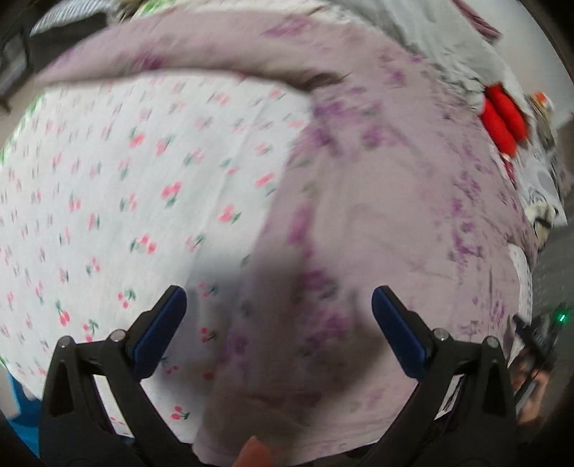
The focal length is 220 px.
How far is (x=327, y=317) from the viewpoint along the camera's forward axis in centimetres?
13.9

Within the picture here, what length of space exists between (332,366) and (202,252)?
0.120 metres

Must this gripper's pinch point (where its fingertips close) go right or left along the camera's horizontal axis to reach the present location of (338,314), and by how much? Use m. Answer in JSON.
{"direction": "right", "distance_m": 0.040}

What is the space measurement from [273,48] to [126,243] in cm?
23.4

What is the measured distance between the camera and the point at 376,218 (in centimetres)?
16.1

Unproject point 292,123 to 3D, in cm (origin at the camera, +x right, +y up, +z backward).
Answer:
(1.1, 9.6, -18.5)

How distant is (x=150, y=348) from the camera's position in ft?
0.216

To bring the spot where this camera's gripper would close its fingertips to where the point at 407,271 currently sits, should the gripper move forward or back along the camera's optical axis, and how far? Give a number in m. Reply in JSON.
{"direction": "forward", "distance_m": 0.028}

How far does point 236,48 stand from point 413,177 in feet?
0.743

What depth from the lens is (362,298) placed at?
14.6 centimetres

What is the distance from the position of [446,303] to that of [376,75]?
0.294 meters

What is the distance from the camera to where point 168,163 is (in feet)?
0.463

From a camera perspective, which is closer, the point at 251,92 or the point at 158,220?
the point at 158,220

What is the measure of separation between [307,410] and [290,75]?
0.304m

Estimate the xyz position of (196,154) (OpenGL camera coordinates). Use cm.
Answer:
(-6.2, 5.6, -15.0)

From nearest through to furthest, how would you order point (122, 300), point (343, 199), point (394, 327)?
point (394, 327) → point (122, 300) → point (343, 199)

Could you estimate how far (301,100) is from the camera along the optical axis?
0.657ft

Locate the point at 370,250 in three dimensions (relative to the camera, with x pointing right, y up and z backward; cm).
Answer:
(6.7, -1.5, -15.4)

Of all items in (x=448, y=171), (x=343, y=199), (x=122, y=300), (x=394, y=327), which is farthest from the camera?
(x=448, y=171)

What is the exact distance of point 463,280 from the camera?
188 mm

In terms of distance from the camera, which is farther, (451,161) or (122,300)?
(451,161)

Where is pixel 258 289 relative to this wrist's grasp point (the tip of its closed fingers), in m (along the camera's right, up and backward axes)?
(-0.014, -0.003, -0.005)

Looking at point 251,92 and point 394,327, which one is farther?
point 251,92

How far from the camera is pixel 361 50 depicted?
235mm

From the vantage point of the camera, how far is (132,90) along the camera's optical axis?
149 mm

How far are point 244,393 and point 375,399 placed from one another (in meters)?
0.111

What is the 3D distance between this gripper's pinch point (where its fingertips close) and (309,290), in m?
0.023
